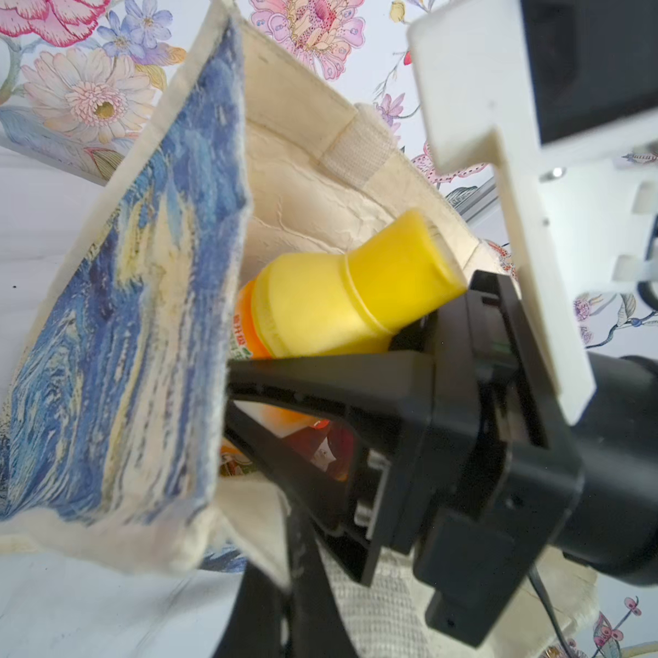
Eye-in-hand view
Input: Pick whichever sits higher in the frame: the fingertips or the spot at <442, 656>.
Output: The fingertips are higher in the frame.
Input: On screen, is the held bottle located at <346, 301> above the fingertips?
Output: Yes.
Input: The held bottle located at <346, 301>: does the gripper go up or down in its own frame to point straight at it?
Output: It's up in the gripper's frame.
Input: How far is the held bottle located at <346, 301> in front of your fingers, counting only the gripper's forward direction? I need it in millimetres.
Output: Close to 37 mm.
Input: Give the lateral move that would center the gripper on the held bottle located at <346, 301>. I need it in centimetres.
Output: Estimate: 1.7 cm to the right.
